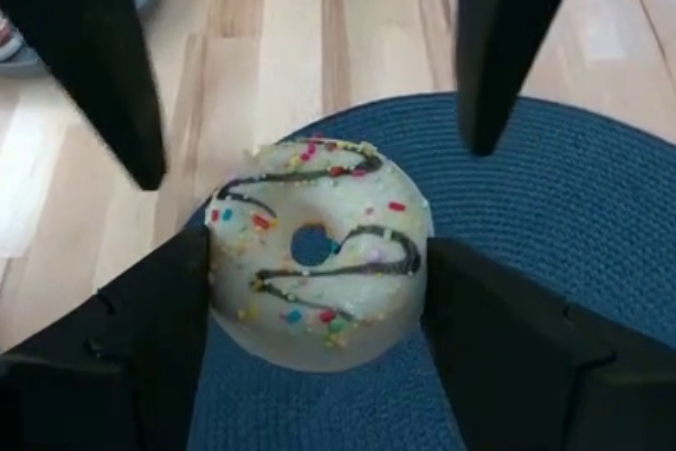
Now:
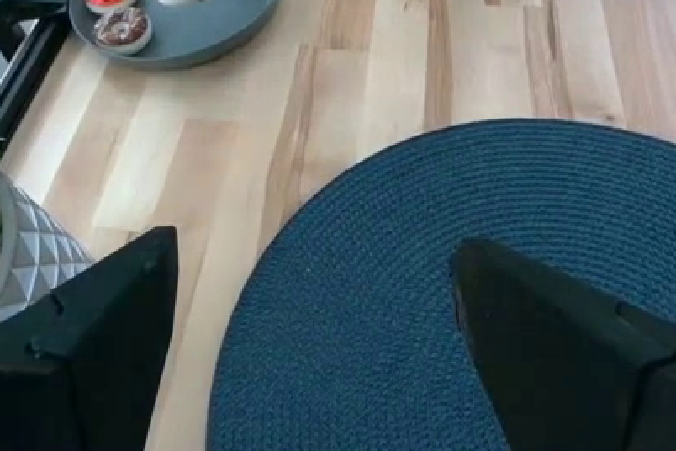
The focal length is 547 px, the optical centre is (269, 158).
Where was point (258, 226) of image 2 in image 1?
[151, 232]
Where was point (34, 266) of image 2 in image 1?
out of view
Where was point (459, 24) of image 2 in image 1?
[353, 0]
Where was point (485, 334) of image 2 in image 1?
on the gripper
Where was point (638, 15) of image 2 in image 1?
out of view
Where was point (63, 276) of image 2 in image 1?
out of view
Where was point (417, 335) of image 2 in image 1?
hidden
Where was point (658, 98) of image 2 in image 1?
[553, 61]
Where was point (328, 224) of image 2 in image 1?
hidden
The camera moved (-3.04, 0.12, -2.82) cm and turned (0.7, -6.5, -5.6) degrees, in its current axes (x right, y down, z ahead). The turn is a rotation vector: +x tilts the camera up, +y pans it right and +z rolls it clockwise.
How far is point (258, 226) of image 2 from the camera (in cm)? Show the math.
Match in image 1: (151, 232)
Lens distortion: small
Without the rotation = (151, 232) rotated by (-0.7, 6.5, 5.6) degrees = (208, 229)
Shift in x = 208 - 258 = -50 px
Pixels from centre = 208 - 269 = -61 px
Depth = (focal length · move right - pixels from centre · move ahead) / shift = (547 · (-3.04) - (-61) · (-2.82)) / (-50) = (-1662.88 - 172.02) / (-50) = -1834.9 / (-50) = 36.7 cm
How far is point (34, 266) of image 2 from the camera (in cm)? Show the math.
Match in image 1: out of view, so can't triangulate
Depth by eye ≈ 24.1 cm
